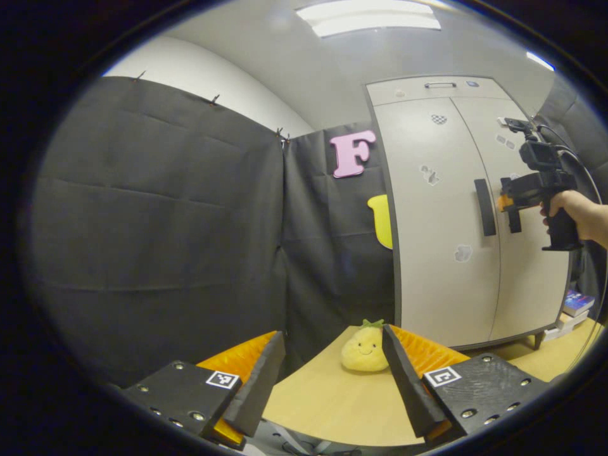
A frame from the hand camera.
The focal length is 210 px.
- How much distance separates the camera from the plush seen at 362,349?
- 517 mm or so.
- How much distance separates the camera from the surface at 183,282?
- 684 mm or so.
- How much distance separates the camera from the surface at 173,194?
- 700 mm or so.
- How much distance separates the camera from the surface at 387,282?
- 970 mm or so.
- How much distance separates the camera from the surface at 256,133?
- 1172 mm or so.
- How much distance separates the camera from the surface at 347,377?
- 480 mm or so.
